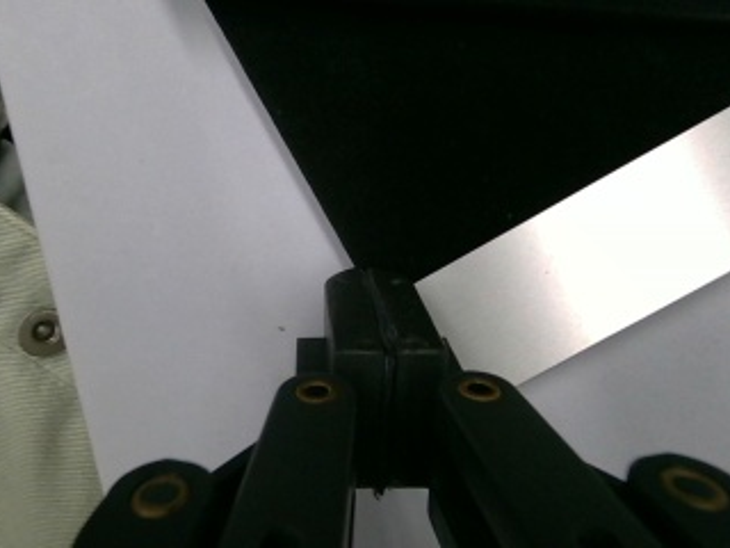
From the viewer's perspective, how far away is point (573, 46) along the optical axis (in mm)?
112

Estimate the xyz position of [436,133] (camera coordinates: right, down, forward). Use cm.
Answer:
(1.3, -2.5, 9.1)

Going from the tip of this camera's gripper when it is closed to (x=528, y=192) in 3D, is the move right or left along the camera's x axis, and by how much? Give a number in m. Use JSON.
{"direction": "right", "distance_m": 0.036}

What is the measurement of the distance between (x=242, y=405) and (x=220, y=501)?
54mm

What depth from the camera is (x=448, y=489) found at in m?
0.072

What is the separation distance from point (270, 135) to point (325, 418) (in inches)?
2.86

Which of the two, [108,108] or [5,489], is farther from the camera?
[5,489]

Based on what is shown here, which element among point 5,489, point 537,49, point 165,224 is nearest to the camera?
point 537,49

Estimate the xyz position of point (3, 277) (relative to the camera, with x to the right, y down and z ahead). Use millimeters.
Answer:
(-133, 1, 171)

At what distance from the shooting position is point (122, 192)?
0.115 m

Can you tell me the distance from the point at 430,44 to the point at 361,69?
0.013 metres

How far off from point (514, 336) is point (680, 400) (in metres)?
0.034

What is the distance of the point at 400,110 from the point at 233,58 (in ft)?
0.162

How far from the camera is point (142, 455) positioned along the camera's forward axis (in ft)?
0.361

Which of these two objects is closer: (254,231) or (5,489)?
(254,231)

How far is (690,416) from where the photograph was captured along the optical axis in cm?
10.4

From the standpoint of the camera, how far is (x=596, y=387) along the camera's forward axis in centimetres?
10.5

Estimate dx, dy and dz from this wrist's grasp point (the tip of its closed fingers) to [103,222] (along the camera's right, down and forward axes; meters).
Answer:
(-0.062, -0.019, 0.002)

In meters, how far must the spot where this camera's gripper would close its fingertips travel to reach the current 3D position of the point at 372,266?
0.023

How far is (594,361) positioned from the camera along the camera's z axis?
0.106 metres

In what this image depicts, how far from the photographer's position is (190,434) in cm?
11.0

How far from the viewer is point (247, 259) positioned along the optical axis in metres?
0.112

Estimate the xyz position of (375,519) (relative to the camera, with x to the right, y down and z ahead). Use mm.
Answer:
(2, 46, 92)

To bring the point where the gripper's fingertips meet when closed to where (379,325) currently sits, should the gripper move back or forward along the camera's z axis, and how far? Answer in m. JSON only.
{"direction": "back", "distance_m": 0.031}

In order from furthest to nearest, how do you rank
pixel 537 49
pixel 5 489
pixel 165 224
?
1. pixel 5 489
2. pixel 165 224
3. pixel 537 49

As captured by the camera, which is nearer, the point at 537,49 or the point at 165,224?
the point at 537,49

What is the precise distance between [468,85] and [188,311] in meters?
0.076
